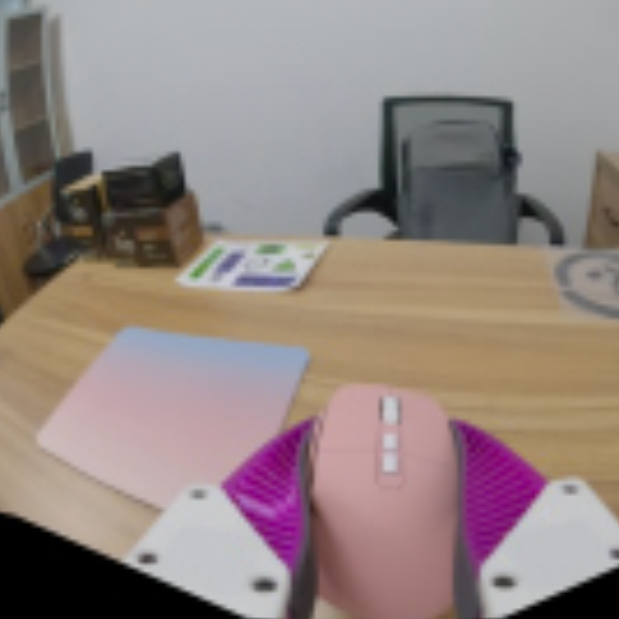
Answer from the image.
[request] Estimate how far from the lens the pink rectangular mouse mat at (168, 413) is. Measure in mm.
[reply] around 360 mm
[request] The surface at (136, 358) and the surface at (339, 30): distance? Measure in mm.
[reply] around 1499 mm
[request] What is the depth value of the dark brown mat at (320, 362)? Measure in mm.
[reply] dark brown mat not visible
